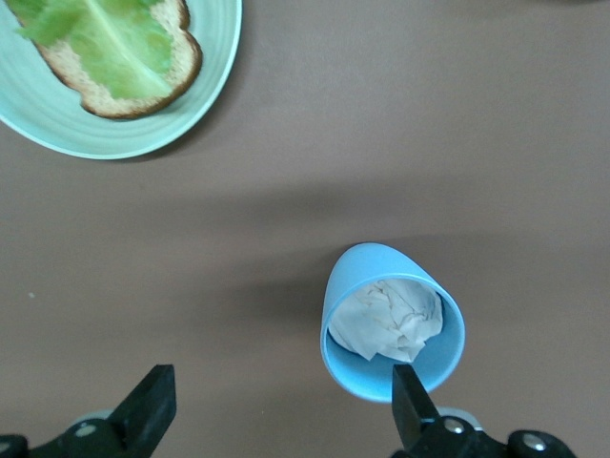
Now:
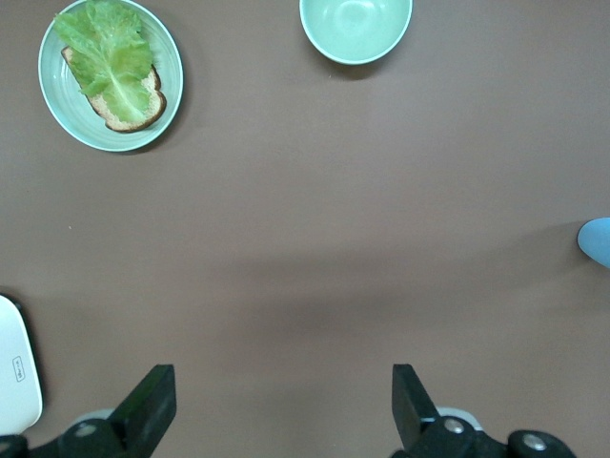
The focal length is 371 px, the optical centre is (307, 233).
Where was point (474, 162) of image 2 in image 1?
out of view
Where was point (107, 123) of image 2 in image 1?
[84, 102]
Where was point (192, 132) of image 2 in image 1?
[254, 114]
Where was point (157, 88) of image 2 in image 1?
[184, 25]
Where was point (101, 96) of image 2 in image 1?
[67, 45]
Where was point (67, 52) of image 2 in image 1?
out of view
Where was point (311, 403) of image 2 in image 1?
out of view
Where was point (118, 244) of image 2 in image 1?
[123, 321]
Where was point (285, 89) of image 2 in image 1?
[442, 24]
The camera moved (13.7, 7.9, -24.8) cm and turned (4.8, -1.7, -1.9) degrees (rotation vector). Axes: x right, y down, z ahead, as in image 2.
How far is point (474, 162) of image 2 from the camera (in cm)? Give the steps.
Same point in image 1: out of view, so can't triangulate
Depth by eye ≈ 51.4 cm
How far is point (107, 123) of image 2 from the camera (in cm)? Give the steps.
Same point in image 1: (84, 102)
Lens distortion: small
With the camera's turn undone = (84, 102) rotated by (-4.8, 1.7, 1.9) degrees = (108, 131)
Parallax in y = 131 − 123 = 8 px, too small to triangulate
Depth by eye ≈ 51.2 cm
